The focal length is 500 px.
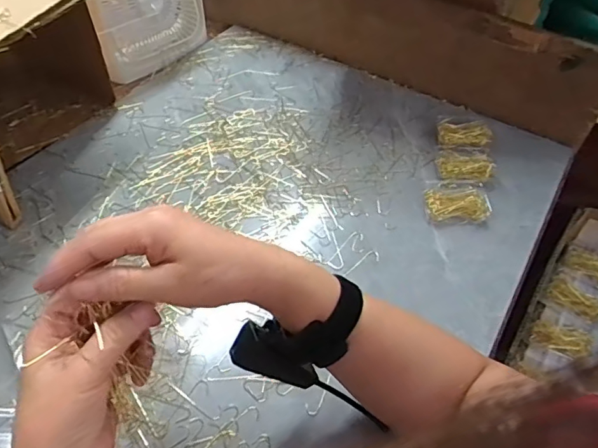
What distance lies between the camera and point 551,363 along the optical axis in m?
0.642

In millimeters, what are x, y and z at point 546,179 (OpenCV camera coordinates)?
(348, -63, 694)

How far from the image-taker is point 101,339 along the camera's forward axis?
0.301 m

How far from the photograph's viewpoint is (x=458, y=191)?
0.627 metres

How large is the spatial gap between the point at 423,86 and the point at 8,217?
0.647 meters

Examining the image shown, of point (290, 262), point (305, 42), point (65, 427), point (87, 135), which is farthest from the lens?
point (305, 42)

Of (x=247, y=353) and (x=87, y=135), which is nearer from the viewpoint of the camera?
(x=247, y=353)

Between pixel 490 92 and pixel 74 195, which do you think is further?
pixel 490 92

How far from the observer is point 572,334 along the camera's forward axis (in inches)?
26.21

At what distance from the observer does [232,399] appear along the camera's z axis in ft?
1.509

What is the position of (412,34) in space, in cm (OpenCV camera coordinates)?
(17.9, -30.0, 78.5)

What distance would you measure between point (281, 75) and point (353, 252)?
386 millimetres

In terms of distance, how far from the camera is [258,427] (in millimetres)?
445

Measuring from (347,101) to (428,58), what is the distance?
0.506 feet

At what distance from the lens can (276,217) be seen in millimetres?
608

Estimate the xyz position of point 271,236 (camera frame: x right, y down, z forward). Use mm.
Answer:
(-32, 15, 588)

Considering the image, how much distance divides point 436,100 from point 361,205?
0.893ft

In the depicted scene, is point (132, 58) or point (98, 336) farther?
point (132, 58)

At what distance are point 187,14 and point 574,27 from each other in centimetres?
144.8

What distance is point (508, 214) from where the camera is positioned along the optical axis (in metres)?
0.622

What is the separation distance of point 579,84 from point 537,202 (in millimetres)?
159

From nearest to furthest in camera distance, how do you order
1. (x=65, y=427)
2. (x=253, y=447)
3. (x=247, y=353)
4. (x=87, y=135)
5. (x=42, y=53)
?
(x=65, y=427) < (x=247, y=353) < (x=253, y=447) < (x=87, y=135) < (x=42, y=53)

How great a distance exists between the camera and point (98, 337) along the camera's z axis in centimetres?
30.2
